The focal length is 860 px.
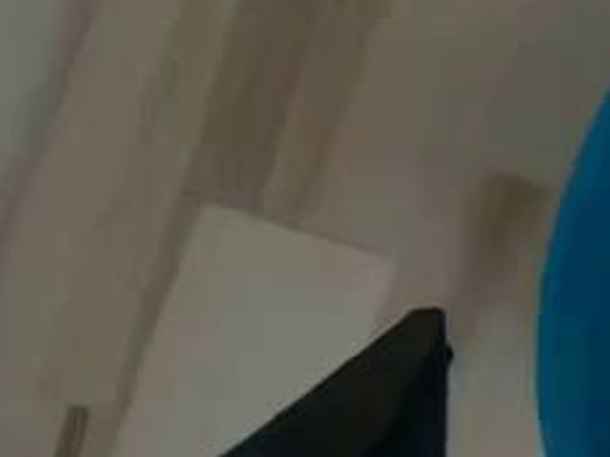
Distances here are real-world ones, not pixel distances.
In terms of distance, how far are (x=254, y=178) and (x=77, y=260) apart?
0.04m

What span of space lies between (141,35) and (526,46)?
77mm

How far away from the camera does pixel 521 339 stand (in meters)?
0.19

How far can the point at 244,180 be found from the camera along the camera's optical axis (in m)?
0.19

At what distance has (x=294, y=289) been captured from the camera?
19.2cm

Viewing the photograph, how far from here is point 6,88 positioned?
18.5 cm

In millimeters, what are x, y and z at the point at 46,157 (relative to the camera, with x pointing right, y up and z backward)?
(-50, 14, -188)

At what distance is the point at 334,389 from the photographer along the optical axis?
8.3 centimetres

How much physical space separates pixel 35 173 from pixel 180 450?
0.223 feet

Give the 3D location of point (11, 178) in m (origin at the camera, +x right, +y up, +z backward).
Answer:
(-0.056, 0.010, -0.190)

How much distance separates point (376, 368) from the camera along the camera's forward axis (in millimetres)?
88

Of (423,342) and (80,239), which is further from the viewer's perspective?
(80,239)

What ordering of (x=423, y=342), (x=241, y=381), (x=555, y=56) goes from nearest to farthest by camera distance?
(x=423, y=342) → (x=555, y=56) → (x=241, y=381)

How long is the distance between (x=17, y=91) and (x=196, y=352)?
64 mm

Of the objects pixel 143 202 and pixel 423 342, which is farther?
pixel 143 202

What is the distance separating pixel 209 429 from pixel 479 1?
111 mm

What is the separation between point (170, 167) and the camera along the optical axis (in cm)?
18.7

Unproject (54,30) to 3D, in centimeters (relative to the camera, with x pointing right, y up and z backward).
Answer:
(-4.7, 3.8, -18.1)

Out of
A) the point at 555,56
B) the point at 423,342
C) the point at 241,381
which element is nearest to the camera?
the point at 423,342

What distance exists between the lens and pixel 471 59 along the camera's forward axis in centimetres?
17.5

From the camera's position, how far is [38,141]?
0.615 ft

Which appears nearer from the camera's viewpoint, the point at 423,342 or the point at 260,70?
the point at 423,342

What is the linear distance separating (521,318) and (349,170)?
5.1cm
